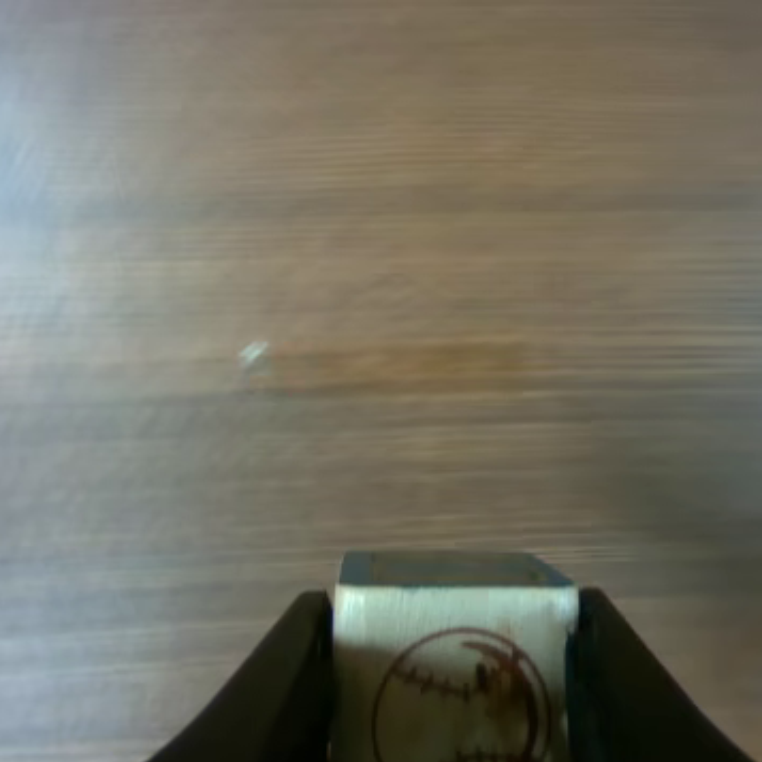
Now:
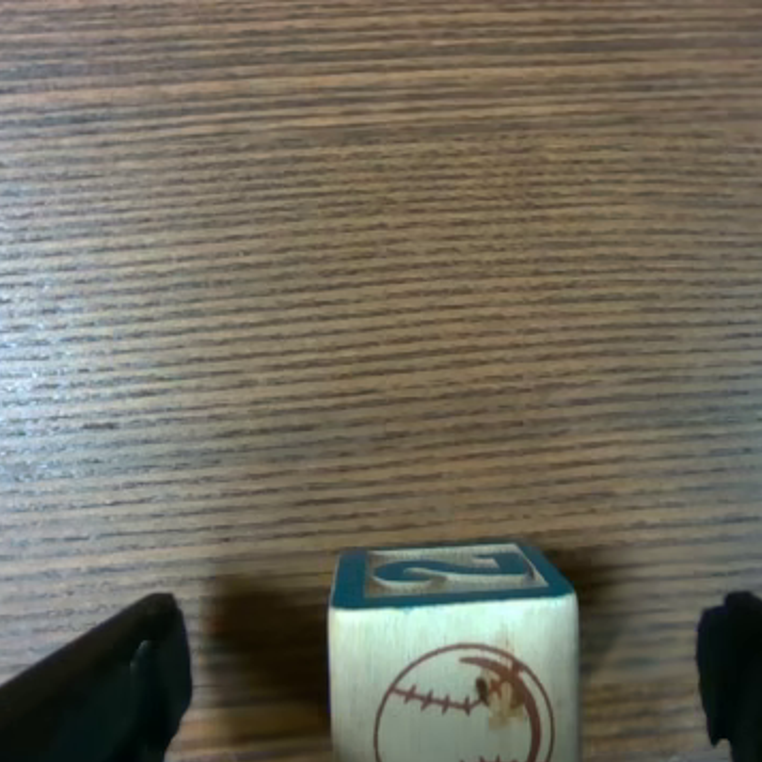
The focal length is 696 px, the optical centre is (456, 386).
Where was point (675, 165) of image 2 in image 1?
[547, 65]
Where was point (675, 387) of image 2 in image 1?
[538, 190]
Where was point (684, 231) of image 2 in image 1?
[549, 103]
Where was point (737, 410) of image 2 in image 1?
[571, 205]
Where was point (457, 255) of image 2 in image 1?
[425, 110]
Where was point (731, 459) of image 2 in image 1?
[565, 232]
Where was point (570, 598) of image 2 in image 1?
moved
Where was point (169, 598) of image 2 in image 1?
on the gripper
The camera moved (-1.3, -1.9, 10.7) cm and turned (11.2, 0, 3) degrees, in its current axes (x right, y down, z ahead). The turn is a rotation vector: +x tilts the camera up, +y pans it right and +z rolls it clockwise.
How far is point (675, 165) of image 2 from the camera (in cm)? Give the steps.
Same point in image 1: (547, 65)
Lens distortion: small
With the camera's turn undone = (547, 65) rotated by (-11.2, 0, -3) degrees = (529, 214)
Parallax in x = 529 - 675 = -146 px
Pixels from centre = 529 - 456 = 73 px
Depth = (focal length * move right - pixels from centre * move ahead) / parallax = (696 * (-1.3) - 73 * 10.7) / (-146) = (-904.8 - 781.1) / (-146) = -1685.9 / (-146) = 11.5 cm
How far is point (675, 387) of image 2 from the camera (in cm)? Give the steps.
Same point in image 1: (538, 190)
Lens distortion: small
With the camera's turn undone = (538, 190) rotated by (-11.2, 0, -3) degrees = (529, 327)
Parallax in x = 529 - 675 = -146 px
Pixels from centre = 529 - 456 = 73 px
Depth = (focal length * move right - pixels from centre * move ahead) / parallax = (696 * (-1.3) - 73 * 10.7) / (-146) = (-904.8 - 781.1) / (-146) = -1685.9 / (-146) = 11.5 cm
